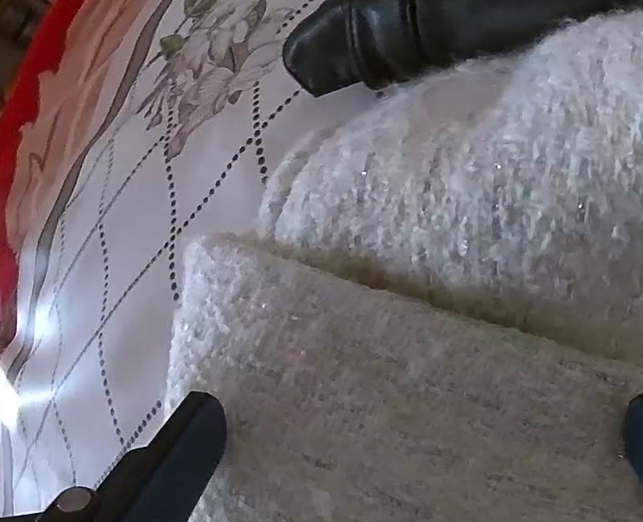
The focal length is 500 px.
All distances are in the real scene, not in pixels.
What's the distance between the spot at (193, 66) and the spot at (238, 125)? Roughly 0.080 meters
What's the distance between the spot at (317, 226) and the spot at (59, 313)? Roughly 0.232 meters
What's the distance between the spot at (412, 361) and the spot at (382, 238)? Roughly 0.033 meters
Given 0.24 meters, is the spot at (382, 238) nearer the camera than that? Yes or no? Yes
